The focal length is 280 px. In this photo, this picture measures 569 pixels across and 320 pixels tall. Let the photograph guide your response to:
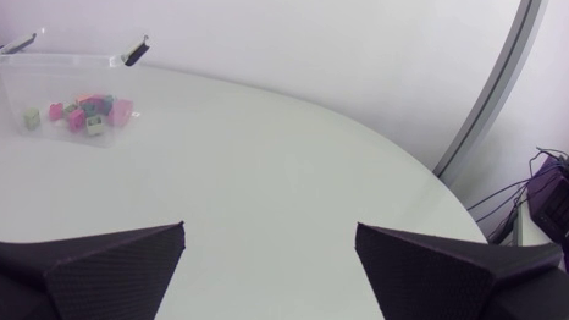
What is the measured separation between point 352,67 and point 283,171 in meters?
0.418

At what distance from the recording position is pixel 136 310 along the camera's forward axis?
0.063 m

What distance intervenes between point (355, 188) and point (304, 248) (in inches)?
7.67

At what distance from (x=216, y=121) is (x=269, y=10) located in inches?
13.10

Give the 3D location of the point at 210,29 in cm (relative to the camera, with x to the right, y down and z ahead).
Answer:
(-19.8, -35.4, 67.7)

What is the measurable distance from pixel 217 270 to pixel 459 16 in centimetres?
87.4

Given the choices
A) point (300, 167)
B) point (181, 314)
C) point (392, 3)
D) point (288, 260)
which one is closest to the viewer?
point (181, 314)

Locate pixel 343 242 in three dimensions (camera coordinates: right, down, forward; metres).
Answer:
(0.092, 0.127, 0.410)

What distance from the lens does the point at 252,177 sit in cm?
47.0

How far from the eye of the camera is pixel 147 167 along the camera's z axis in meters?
0.415

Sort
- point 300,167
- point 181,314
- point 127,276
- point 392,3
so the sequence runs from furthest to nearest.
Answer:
point 392,3 > point 300,167 > point 181,314 > point 127,276

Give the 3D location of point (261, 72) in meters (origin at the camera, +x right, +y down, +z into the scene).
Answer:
(-0.063, -0.247, 0.757)

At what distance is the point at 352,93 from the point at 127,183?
650mm

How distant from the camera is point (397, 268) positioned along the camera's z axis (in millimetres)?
74

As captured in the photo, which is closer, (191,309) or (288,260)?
(191,309)

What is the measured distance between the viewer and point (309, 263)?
1.200ft

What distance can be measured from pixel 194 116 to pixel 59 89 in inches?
11.65

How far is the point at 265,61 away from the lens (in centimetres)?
73.6

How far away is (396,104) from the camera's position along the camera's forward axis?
2.654 ft

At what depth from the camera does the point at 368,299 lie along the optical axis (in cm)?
33.8

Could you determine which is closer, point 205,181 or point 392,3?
point 205,181

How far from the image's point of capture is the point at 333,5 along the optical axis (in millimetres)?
637
